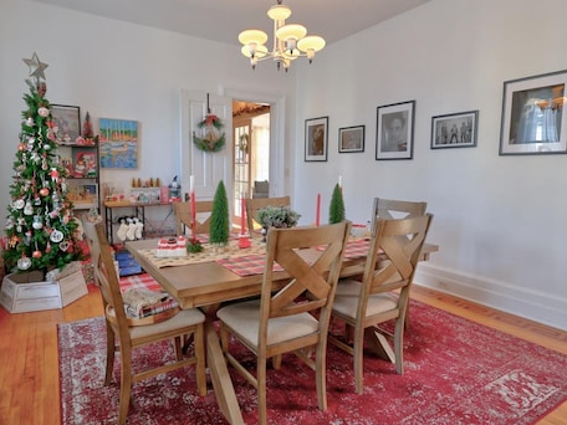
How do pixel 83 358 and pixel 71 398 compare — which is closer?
pixel 71 398

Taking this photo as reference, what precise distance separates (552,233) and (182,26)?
441cm

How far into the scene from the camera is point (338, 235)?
65.5 inches

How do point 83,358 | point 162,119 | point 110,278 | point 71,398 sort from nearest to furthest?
point 110,278 → point 71,398 → point 83,358 → point 162,119

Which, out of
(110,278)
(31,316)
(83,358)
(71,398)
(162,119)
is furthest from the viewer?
(162,119)

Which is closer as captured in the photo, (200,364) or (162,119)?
(200,364)

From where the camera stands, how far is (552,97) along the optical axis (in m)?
3.03

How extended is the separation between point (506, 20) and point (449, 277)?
8.08ft

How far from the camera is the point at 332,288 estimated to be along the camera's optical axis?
1.76m

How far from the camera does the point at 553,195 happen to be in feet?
10.2

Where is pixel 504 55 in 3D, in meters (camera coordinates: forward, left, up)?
(3.29, -1.96, 1.42)

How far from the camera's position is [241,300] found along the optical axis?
2.17m

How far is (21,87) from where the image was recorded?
337 centimetres

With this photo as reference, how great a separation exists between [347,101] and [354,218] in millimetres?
1583

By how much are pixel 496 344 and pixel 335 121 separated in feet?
10.7

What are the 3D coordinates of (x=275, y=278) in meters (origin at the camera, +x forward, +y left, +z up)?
(1.62, 0.05, -0.31)

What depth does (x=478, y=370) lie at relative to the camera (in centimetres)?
236

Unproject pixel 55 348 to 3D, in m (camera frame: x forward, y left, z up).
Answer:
(2.27, 1.61, -0.96)

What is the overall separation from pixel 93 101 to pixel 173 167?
4.05 ft

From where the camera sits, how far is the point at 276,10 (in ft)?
7.42

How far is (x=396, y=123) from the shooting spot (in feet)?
13.6

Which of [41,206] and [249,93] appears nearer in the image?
[41,206]

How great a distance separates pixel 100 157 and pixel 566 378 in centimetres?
456
